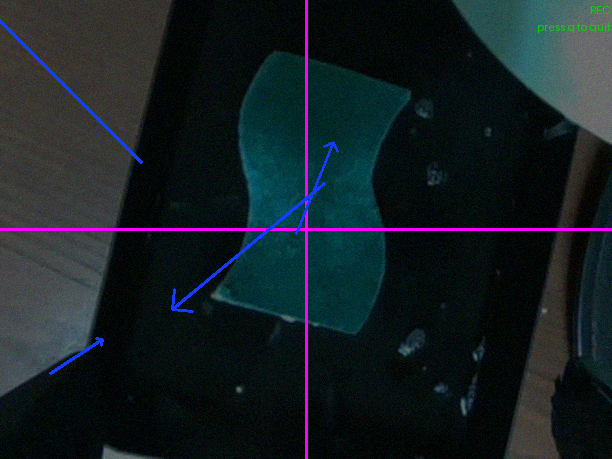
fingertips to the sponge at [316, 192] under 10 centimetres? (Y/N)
N.
